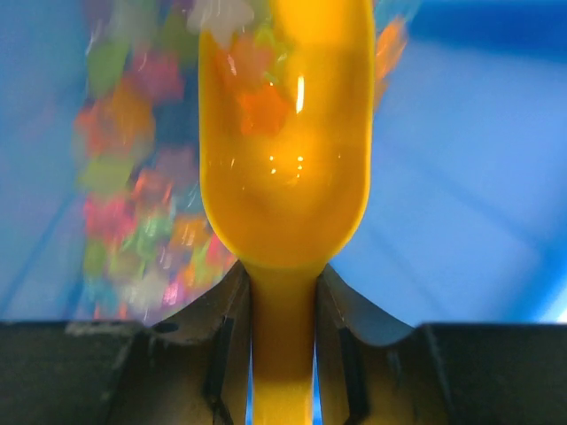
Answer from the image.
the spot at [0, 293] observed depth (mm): 169
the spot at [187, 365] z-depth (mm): 51
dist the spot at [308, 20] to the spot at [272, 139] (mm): 40
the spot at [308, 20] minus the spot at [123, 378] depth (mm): 72
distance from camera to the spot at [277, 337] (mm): 115
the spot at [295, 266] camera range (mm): 112
